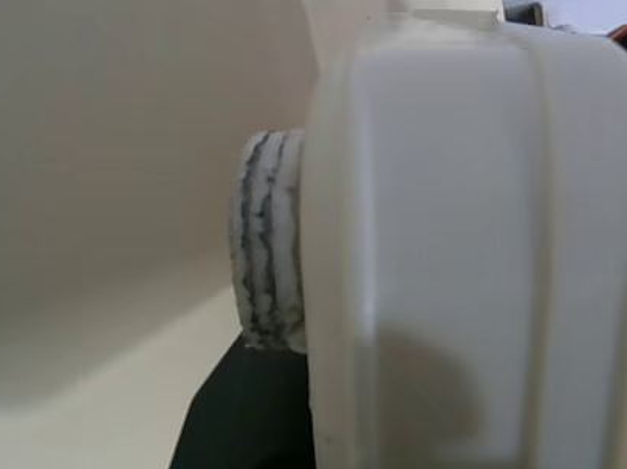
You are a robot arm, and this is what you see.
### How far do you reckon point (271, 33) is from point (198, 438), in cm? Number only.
12

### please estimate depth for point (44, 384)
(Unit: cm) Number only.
10

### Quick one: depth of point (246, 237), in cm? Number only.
6

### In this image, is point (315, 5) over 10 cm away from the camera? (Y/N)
Y

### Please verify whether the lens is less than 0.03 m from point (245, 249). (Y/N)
N

